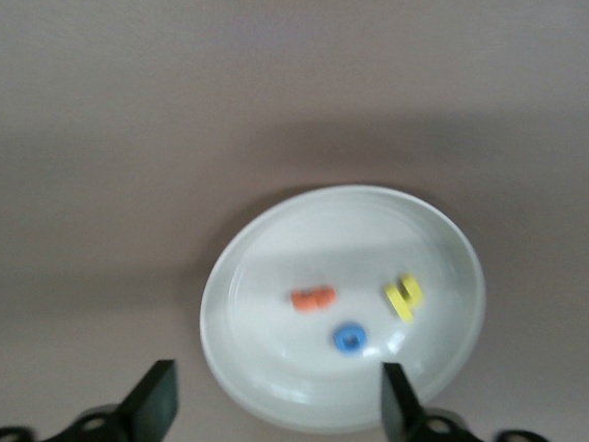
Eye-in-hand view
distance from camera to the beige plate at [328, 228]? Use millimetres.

Approx. 278 millimetres.

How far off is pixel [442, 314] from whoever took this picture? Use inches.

Approx. 11.8 inches.

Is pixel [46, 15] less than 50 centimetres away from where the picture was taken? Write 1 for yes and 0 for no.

1

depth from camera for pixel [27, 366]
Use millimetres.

Approx. 304 millimetres.

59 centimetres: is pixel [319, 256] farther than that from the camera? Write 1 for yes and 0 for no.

0

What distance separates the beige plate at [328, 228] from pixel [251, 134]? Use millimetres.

Approx. 81 millimetres.

